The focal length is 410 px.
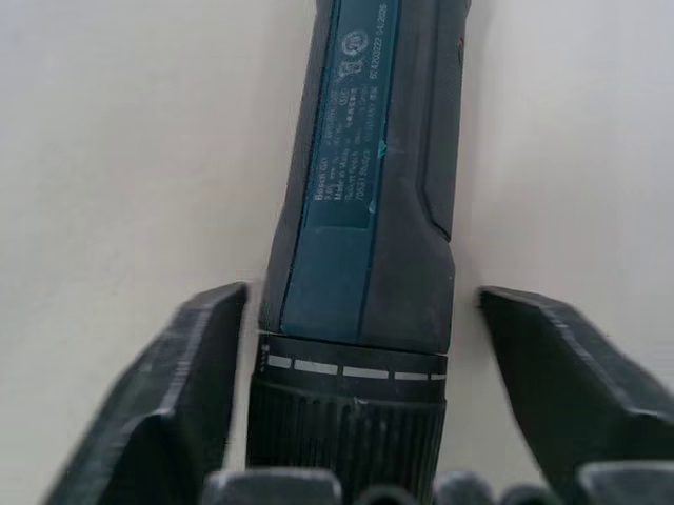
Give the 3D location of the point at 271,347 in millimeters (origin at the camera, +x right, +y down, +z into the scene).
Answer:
(-13, 19, 80)

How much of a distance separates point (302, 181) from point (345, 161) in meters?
0.010

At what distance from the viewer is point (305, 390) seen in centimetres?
7.4

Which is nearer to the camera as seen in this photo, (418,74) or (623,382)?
(623,382)

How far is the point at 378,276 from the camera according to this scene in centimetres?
7.7

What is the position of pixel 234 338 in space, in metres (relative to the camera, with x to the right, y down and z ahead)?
(-0.023, 0.020, 0.092)

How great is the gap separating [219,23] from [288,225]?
7.9 cm

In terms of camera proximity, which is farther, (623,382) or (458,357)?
(458,357)

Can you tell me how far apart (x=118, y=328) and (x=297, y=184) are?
63mm

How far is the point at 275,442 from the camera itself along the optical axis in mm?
75

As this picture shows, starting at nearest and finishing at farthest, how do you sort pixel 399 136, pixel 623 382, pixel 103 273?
pixel 623 382 < pixel 399 136 < pixel 103 273

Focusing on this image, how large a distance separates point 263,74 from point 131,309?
7.5 centimetres

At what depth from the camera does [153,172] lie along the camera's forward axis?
4.57 inches

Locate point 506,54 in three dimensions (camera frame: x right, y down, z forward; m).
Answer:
(0.045, -0.053, 0.112)

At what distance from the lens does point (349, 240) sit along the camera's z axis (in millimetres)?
79

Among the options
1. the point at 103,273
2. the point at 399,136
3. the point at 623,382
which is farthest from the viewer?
the point at 103,273

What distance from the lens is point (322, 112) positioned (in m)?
0.086

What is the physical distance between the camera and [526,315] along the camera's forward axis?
0.268ft

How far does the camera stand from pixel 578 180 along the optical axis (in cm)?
10.3

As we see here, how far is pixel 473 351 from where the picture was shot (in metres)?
0.095

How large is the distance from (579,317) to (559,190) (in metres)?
0.041

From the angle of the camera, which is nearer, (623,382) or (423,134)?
(623,382)

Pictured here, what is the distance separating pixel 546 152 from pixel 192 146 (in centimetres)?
9.5
